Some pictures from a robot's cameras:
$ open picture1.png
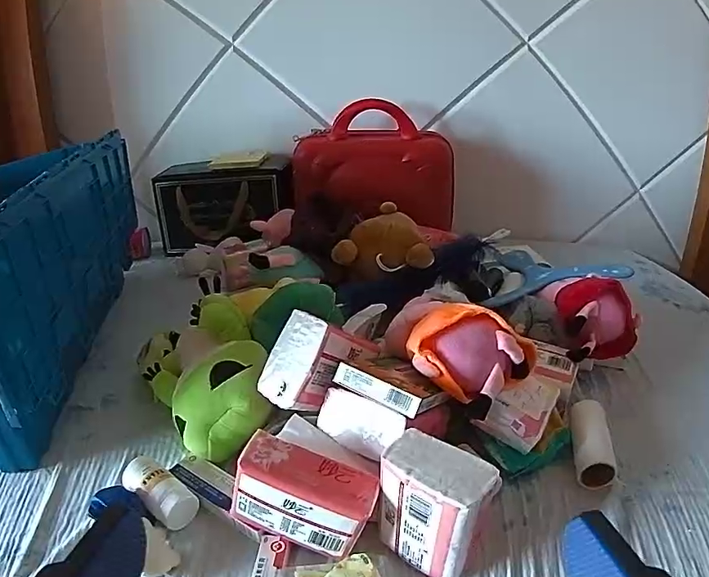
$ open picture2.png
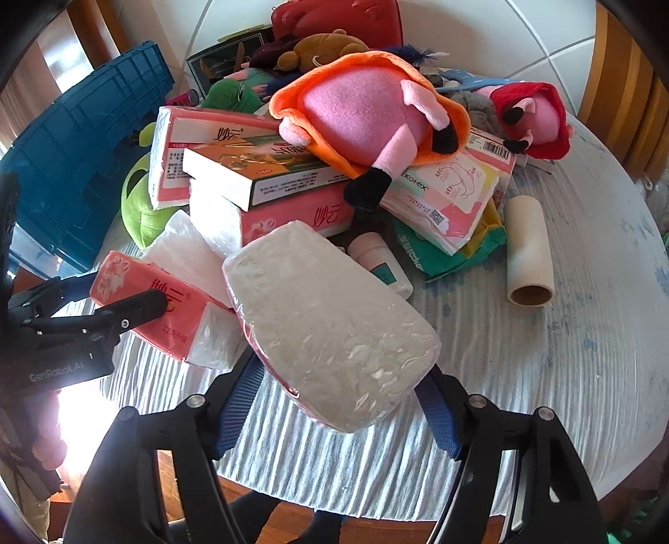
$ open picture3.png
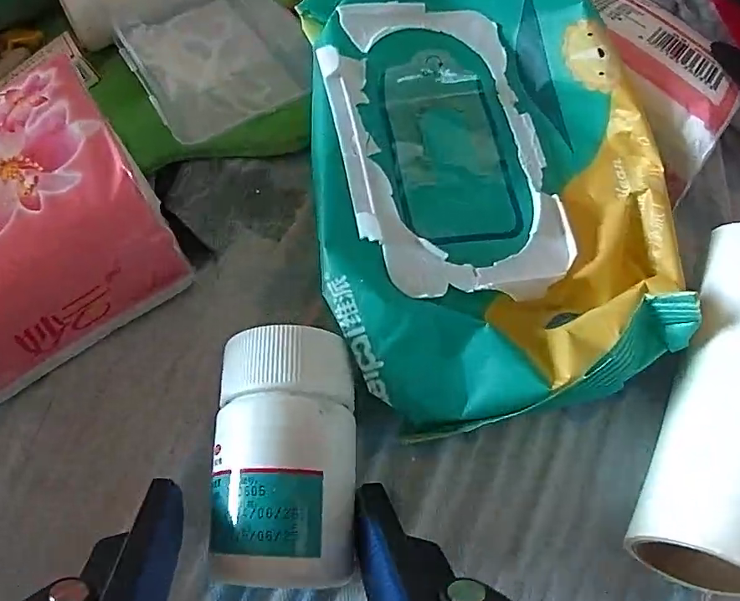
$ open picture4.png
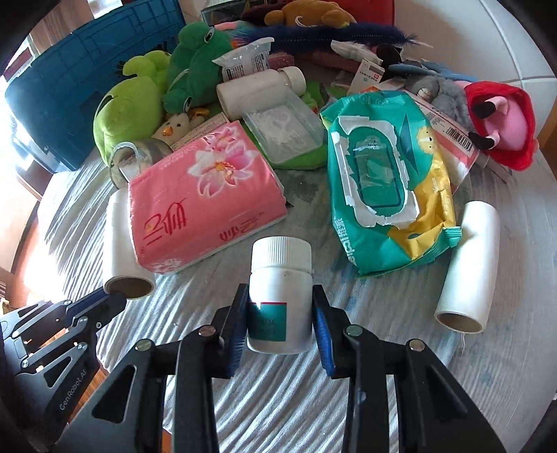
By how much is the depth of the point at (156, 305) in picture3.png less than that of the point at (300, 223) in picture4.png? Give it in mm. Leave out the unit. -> 29
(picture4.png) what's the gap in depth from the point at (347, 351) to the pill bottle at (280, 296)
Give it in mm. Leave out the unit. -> 28
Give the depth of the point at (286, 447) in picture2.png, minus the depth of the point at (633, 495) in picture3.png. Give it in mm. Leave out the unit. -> 42
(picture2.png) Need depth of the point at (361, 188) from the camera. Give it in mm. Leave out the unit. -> 136
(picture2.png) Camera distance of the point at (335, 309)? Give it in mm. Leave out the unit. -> 100
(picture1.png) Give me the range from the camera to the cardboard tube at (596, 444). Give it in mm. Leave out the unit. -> 477
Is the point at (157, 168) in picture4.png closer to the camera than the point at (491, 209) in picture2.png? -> Yes.
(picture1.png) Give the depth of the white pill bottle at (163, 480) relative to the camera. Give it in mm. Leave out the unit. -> 445
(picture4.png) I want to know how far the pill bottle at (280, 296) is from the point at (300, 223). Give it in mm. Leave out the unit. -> 89
